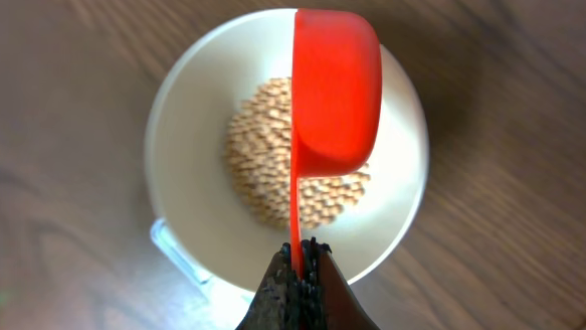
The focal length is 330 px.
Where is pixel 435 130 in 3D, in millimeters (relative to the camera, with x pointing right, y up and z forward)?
(115, 28, 262)

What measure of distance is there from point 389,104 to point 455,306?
179mm

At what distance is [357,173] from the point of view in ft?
0.766

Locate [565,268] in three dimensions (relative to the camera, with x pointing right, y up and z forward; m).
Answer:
(0.201, -0.076, 0.239)

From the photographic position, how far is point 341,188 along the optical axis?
23.6cm

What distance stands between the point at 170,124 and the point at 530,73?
0.877 ft

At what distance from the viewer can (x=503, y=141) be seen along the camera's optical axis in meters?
0.250

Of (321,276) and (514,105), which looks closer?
(321,276)

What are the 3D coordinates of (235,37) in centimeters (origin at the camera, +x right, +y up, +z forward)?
(-3.5, 7.8, 19.7)

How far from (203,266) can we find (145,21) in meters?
0.267

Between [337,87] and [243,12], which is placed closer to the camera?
[337,87]

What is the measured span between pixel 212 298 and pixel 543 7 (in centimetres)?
35.9

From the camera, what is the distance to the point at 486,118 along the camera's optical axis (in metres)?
0.253

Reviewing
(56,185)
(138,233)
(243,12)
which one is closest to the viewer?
(243,12)

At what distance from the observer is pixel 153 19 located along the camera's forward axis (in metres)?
0.329

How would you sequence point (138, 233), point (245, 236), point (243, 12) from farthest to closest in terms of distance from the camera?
point (138, 233) → point (243, 12) → point (245, 236)

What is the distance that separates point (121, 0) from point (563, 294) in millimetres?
477

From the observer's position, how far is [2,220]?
1.235 ft

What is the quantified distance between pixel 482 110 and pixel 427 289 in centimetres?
14.9

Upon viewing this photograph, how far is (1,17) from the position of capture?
0.381 metres

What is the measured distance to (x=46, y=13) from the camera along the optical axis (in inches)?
14.35

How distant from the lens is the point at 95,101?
0.346 meters

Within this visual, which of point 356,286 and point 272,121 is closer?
point 272,121
